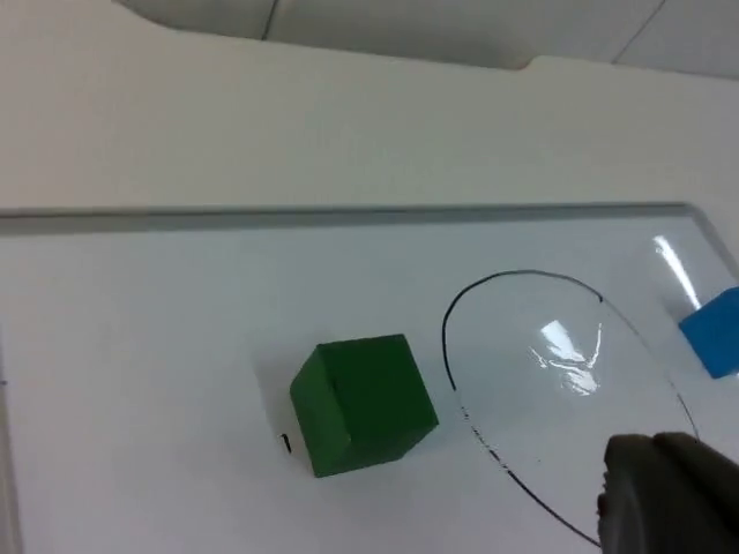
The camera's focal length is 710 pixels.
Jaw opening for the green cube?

I'd estimate 2.6 inches.

